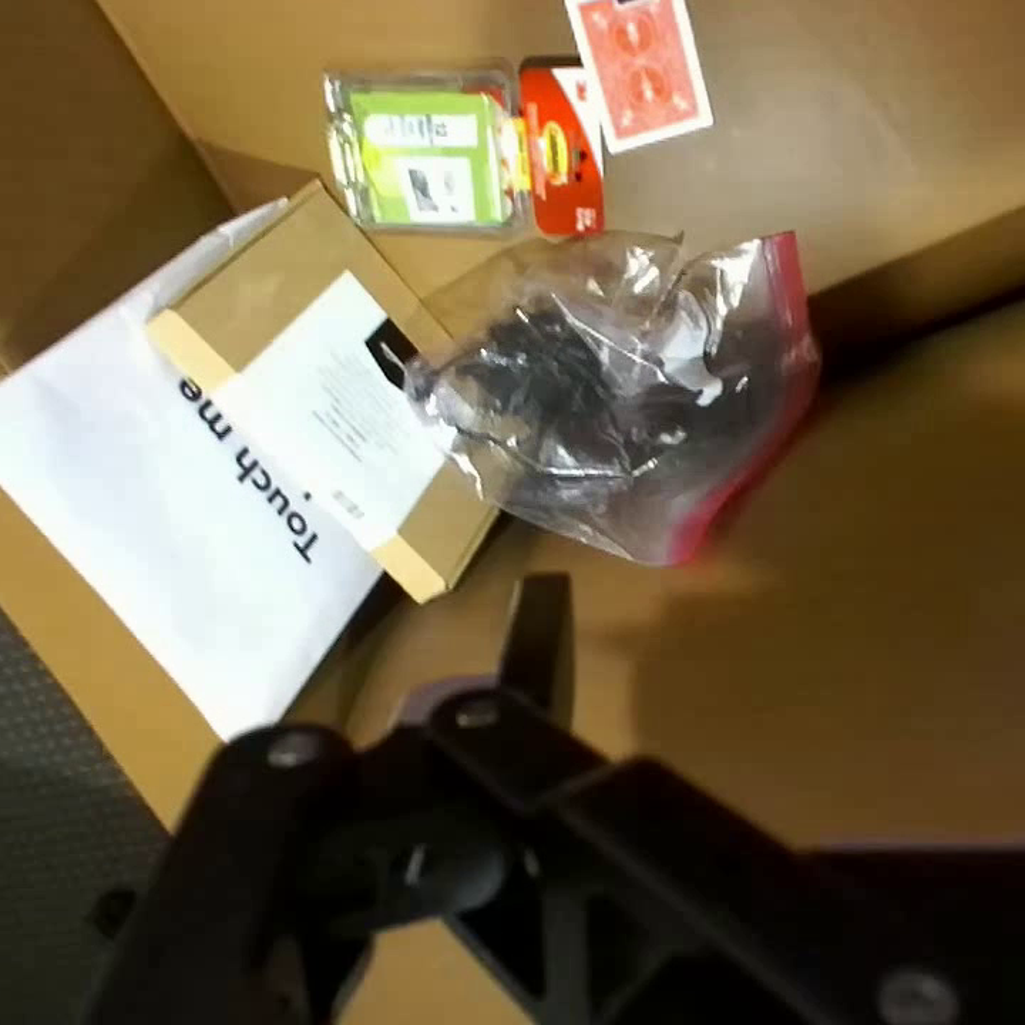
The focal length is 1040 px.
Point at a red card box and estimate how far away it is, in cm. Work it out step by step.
Pixel: (644, 70)
Endpoints: (588, 78), (696, 48)
Span in pixels = sqrt((696 - 588)^2 + (78 - 48)^2) = 112 px
Actual span: about 6.7 cm
Depth = focal length * actual span / span in pixels = 1040 * 6.7 / 112 = 62.2 cm
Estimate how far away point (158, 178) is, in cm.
68.0
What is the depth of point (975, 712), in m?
0.444
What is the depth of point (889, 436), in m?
0.627
